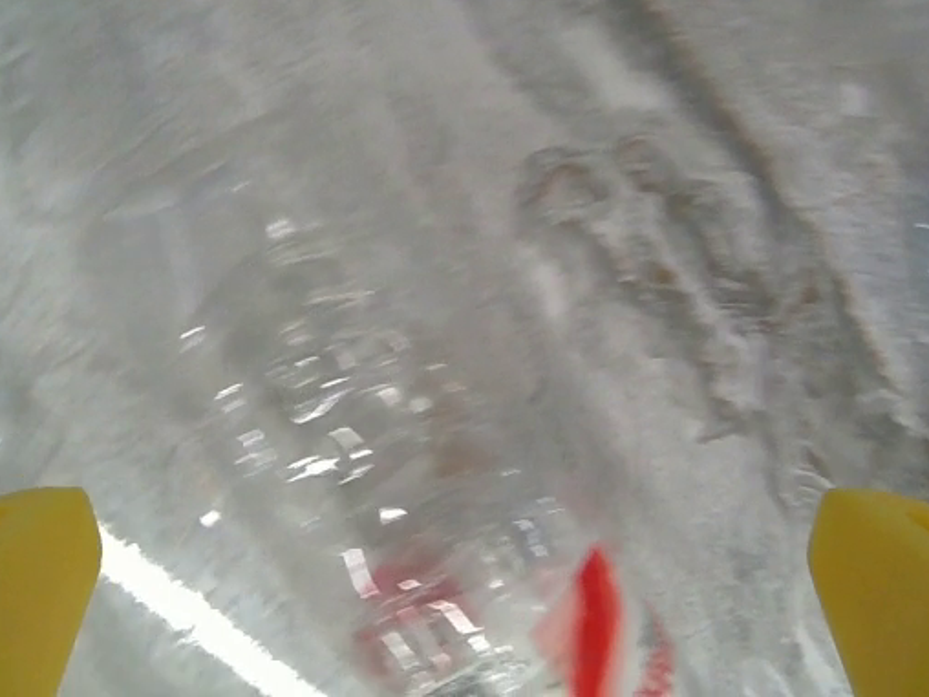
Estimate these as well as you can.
**Question:** How much should the end effector move right or left, up or down, and forward or back to get to the red label at (595, 624)?
**Answer:** 3.3 cm right, 7.3 cm down and 4.2 cm forward to reach the red label at (595, 624).

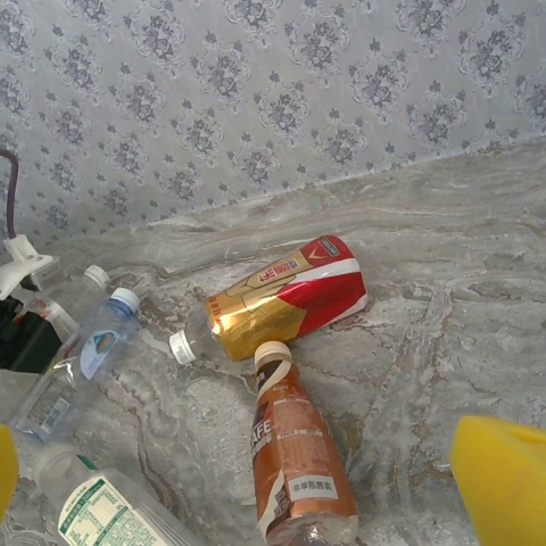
**Question:** How much should the end effector move right or left, up or down, and forward or back to get to the brown bottle at (296, 456)?
**Answer:** 4.1 cm right, 14.8 cm down and 13.0 cm forward to reach the brown bottle at (296, 456).

